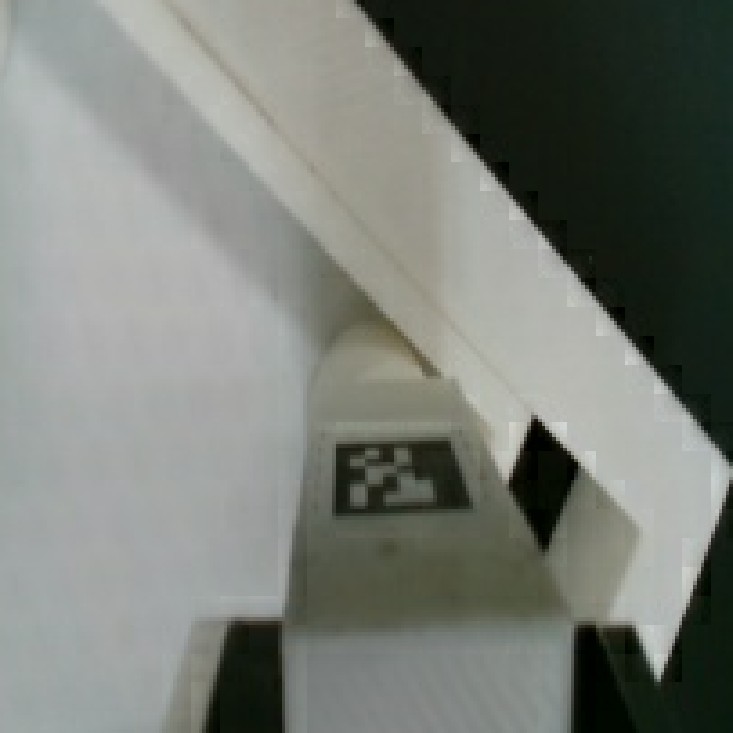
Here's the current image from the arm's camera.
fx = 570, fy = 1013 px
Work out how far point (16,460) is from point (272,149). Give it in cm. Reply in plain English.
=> My estimate is 8.3 cm.
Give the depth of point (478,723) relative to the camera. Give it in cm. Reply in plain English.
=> 6.3 cm or so.
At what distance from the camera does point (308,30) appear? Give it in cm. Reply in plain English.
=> It's 11.6 cm away.
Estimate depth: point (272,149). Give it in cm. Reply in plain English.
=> 11.8 cm or so.
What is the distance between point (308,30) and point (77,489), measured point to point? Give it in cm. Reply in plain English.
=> I'd say 9.1 cm.
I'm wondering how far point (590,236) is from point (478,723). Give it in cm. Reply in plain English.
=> The distance is about 12.1 cm.
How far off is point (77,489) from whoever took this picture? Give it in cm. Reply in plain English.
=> Approximately 14.9 cm.
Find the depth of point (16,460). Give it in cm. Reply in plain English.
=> The camera is 14.5 cm from point (16,460).
